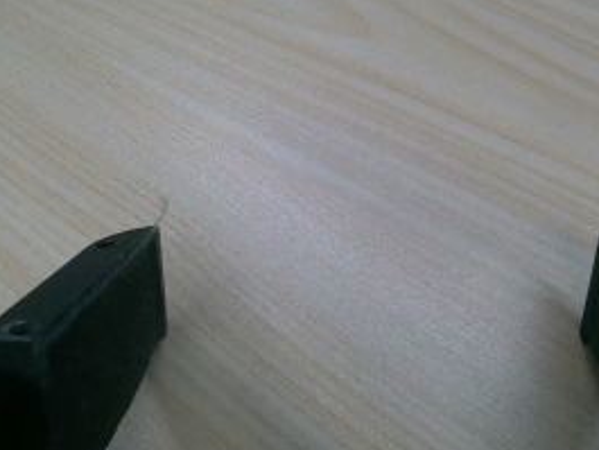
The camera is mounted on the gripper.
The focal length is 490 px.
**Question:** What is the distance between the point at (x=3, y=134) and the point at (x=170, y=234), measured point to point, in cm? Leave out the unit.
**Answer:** 5.6

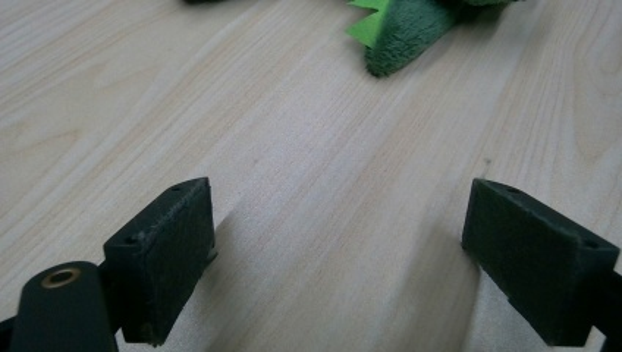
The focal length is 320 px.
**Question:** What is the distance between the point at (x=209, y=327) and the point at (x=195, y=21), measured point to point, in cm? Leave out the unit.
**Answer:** 13.7

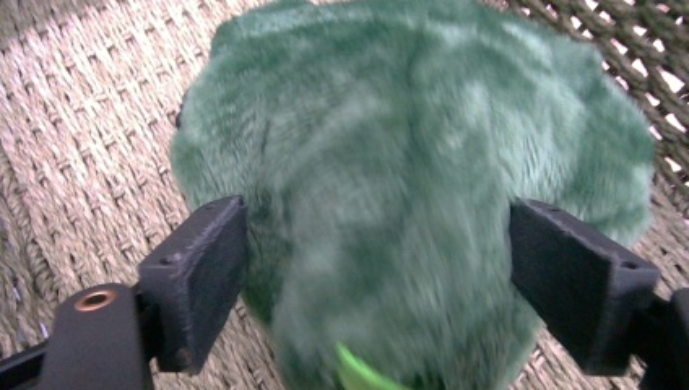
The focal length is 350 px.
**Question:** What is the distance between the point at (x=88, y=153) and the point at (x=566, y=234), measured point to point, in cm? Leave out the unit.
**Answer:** 19.7

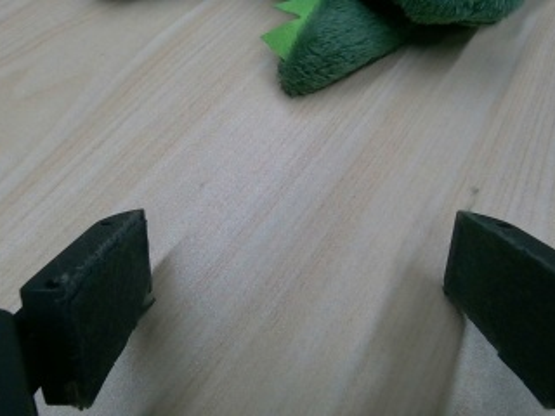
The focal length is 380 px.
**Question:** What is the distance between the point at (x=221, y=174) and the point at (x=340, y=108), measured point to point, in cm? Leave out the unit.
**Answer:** 4.9

